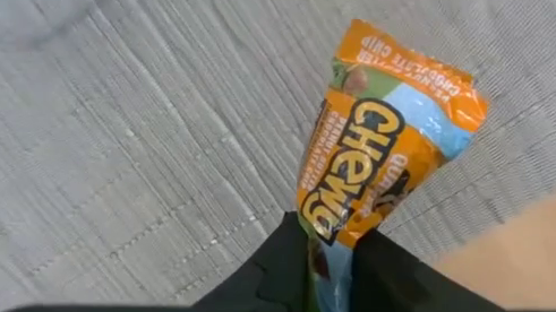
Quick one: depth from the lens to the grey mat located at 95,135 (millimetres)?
Approx. 147 mm
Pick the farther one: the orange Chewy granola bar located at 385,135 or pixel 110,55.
Pixel 110,55
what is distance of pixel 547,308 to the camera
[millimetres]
Approx. 142 mm
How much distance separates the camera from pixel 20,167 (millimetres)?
Approx. 155 mm
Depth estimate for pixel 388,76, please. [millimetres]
Approx. 84 mm
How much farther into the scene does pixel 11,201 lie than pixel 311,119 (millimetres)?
Approx. 24 mm
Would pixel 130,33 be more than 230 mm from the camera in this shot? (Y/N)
N
